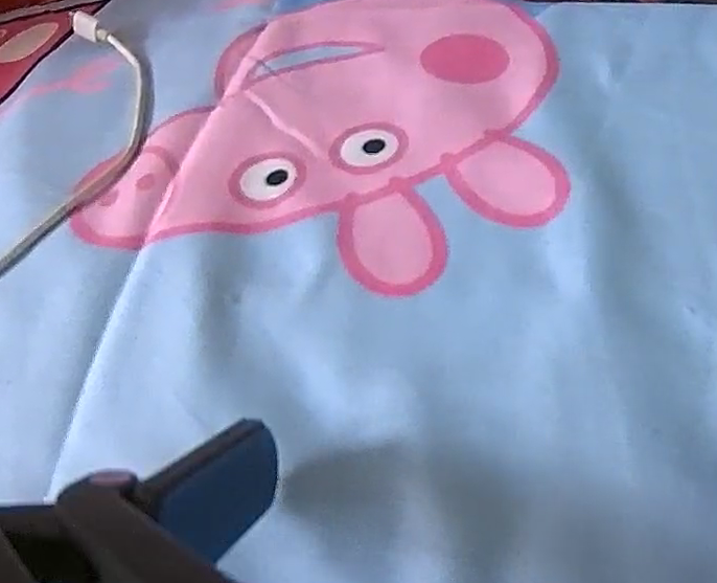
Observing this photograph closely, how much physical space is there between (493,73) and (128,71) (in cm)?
15.6

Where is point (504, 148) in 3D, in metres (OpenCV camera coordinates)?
(0.041, -0.041, 0.218)

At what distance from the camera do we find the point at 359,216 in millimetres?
213

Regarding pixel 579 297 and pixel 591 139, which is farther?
pixel 591 139

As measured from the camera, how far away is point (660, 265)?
176 millimetres

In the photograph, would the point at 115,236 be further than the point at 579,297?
Yes

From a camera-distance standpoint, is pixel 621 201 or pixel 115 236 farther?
pixel 115 236

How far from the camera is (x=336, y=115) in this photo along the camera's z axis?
0.820 ft

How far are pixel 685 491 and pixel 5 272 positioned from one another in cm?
20.3

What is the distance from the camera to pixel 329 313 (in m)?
0.190

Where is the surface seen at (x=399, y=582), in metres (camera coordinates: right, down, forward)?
(0.006, 0.055, 0.141)

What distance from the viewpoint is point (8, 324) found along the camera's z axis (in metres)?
0.214

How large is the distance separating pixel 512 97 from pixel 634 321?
0.318 feet

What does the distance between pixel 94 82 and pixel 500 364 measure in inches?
8.86

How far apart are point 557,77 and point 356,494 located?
151mm

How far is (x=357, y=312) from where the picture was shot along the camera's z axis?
18.8cm

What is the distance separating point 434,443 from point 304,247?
0.071 meters

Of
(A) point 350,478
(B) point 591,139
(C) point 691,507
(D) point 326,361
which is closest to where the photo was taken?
(C) point 691,507

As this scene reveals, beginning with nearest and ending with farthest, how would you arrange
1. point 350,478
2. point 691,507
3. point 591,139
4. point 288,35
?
point 691,507, point 350,478, point 591,139, point 288,35

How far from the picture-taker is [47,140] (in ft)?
0.931

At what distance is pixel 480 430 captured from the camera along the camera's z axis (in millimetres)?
158

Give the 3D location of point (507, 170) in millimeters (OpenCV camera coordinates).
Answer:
(41, -33, 211)

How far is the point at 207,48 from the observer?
0.304 m
